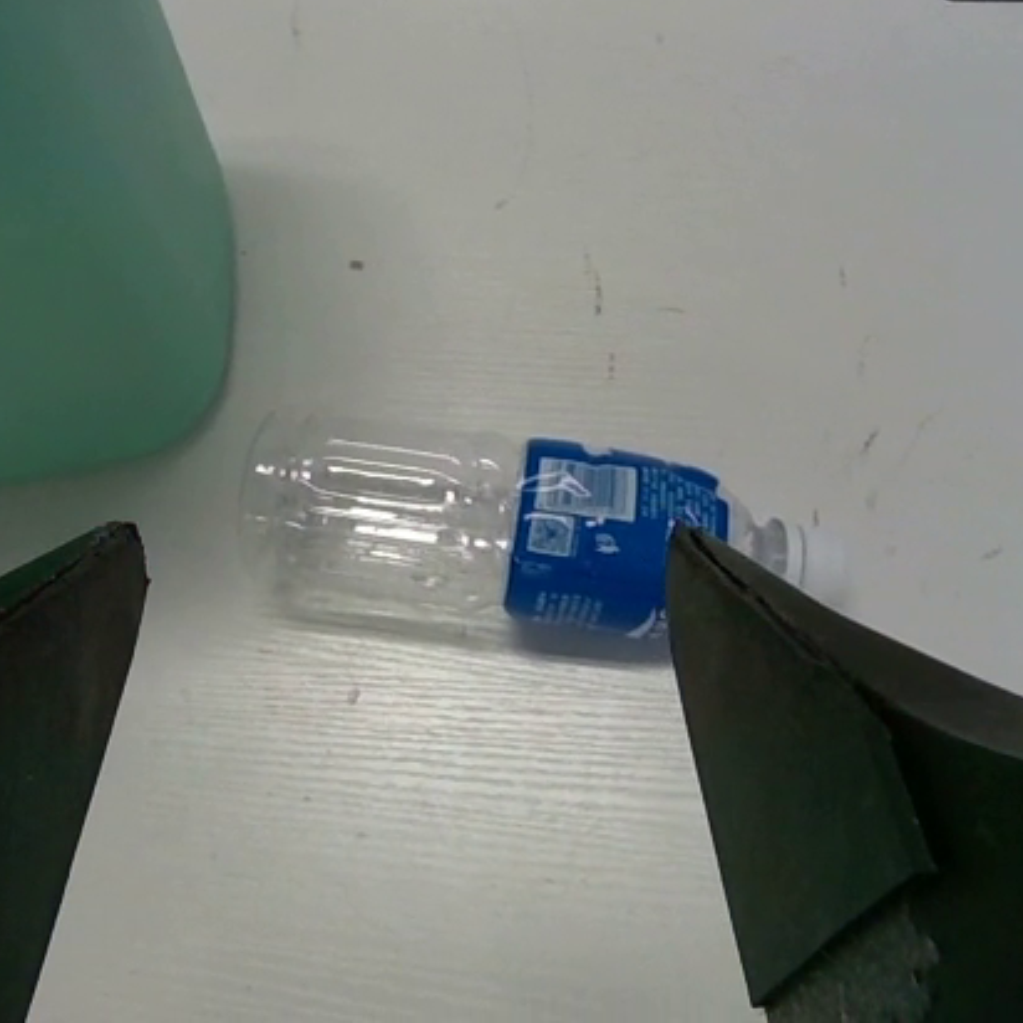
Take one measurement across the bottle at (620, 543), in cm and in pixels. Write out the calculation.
Physical span ≈ 23.2 cm
Endpoints: (245, 512), (841, 562)
Span in pixels = √((841 − 245)² + (562 − 512)²) = 598 px
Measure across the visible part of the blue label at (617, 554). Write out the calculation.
Physical span ≈ 6.0 cm
Endpoints: (606, 630), (632, 455)
Span in pixels = √((632 − 606)² + (630 − 455)²) = 177 px
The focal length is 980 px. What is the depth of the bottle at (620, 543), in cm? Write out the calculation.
Depth = focal length × physical span / span in pixels = 980 × 23.2 / 598 = 38.0 cm
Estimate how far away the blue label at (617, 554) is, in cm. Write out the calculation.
Depth = focal length × physical span / span in pixels = 980 × 6.0 / 177 = 33.2 cm
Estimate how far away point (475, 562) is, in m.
0.380
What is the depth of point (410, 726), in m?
0.357
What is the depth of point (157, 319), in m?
0.355
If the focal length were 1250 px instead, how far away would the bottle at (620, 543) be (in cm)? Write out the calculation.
Depth = focal length × physical span / span in pixels = 1250 × 23.2 / 598 = 48.5 cm
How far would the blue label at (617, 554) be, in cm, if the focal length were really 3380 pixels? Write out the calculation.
Depth = focal length × physical span / span in pixels = 3380 × 6.0 / 177 = 114.6 cm
